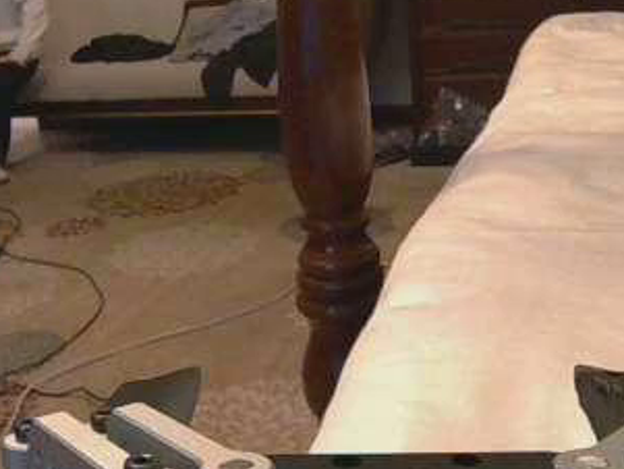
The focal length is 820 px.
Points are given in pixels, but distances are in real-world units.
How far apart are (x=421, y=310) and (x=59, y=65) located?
368.1 centimetres

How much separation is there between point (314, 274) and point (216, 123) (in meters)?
2.90

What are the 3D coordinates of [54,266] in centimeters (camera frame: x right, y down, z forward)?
(-75.2, 9.2, 243.7)

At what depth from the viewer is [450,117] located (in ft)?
10.81

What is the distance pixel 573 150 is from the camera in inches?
27.69

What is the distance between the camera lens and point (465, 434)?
303 mm

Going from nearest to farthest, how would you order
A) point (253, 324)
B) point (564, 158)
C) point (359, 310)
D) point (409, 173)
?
point (564, 158) < point (359, 310) < point (253, 324) < point (409, 173)

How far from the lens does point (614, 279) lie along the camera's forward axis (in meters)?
0.43

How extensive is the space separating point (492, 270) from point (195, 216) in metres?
2.40

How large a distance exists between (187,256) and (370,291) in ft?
5.18

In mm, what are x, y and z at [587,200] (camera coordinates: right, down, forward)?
(193, -24, 561)

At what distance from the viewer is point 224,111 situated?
3385 mm

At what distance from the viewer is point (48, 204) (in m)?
3.10

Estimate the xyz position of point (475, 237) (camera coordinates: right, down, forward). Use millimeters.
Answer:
(104, 2, 513)

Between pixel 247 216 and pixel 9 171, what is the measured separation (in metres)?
1.48

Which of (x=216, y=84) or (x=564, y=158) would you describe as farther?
(x=216, y=84)

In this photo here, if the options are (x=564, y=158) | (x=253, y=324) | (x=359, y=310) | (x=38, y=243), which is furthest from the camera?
(x=38, y=243)

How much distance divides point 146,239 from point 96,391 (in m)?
0.96

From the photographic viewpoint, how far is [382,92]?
392.2 cm

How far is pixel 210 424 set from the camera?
1525mm

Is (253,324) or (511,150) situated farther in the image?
(253,324)

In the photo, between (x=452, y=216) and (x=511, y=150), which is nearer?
(x=452, y=216)

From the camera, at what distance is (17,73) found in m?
3.44
